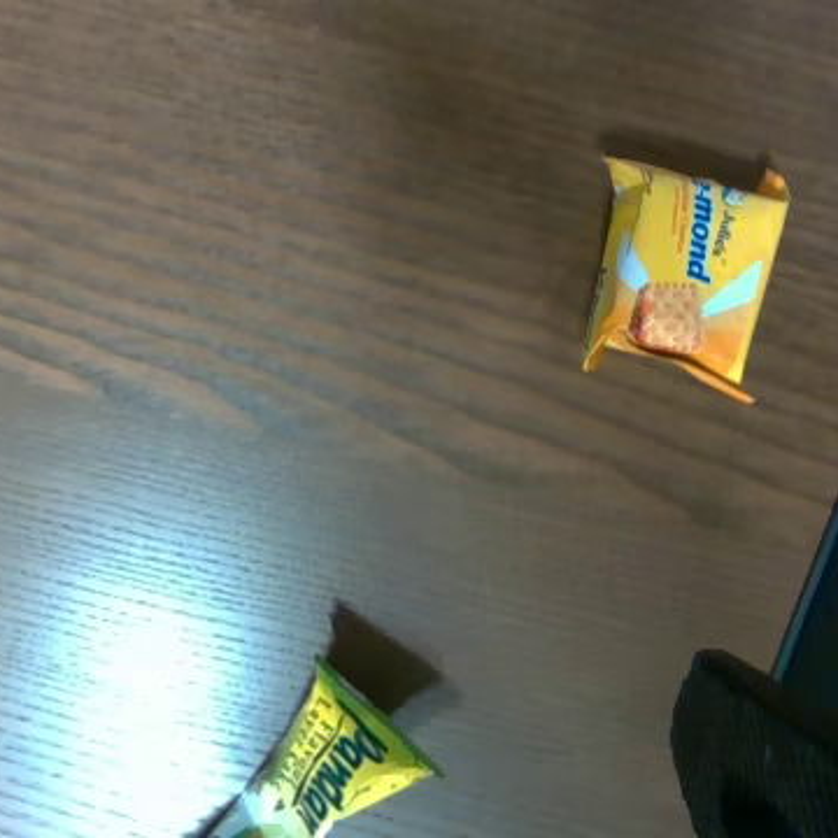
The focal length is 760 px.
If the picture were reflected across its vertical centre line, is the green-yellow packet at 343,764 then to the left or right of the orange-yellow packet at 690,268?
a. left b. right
b
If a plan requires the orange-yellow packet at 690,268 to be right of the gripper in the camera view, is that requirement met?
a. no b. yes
b
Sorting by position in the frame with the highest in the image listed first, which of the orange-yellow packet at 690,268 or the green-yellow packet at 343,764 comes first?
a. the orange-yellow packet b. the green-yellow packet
a
